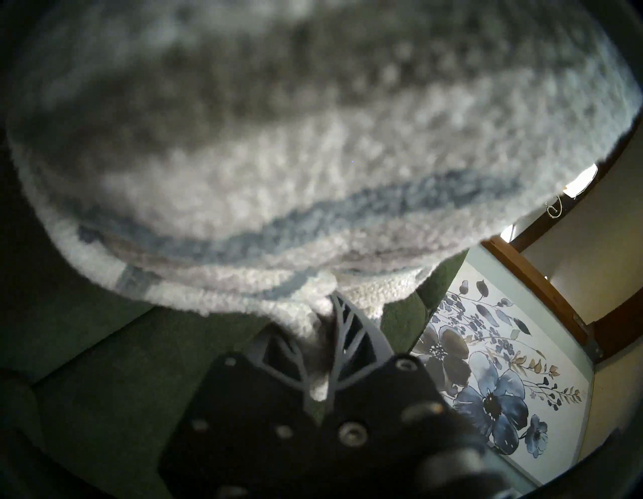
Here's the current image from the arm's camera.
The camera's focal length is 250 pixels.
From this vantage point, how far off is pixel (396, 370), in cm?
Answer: 7 centimeters.
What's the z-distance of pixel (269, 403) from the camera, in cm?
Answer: It's about 6 centimeters away.
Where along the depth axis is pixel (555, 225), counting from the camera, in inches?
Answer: Approximately 144 inches.
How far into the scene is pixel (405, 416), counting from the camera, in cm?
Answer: I'd say 5 centimeters.
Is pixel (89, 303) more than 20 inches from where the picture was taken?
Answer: Nope.
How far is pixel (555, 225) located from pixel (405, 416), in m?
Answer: Best guess: 5.56 meters.
